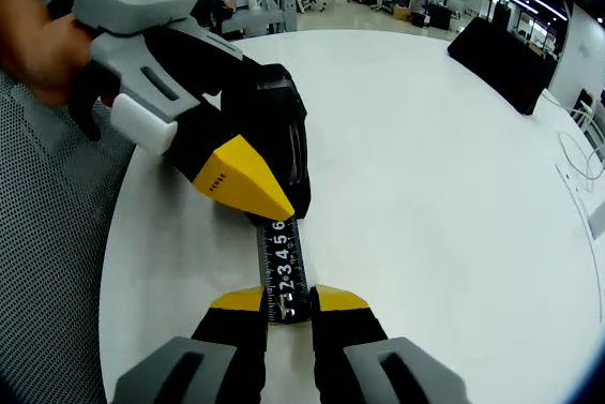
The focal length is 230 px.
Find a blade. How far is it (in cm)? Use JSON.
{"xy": [282, 260], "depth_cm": 11.9}
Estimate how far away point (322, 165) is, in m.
0.182
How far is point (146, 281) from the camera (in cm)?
13.2
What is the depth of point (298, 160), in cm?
12.1
